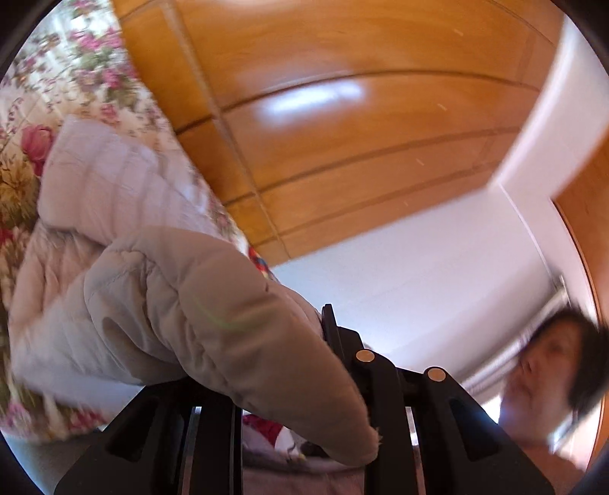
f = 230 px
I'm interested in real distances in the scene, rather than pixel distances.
The distance separating the spot at <420, 184> and the spot at <155, 291> is roughly 1337 millimeters.
Measured point to point, the spot at <204, 118> and the spot at <291, 251> are 947 millimeters apart.
Depth-wise, of the spot at <291, 251> and the spot at <204, 118>, the nearer is the spot at <204, 118>.
The spot at <164, 308> sits 60 millimeters from the camera.
Measured from the camera, the spot at <487, 260> is 1299 millimeters away.
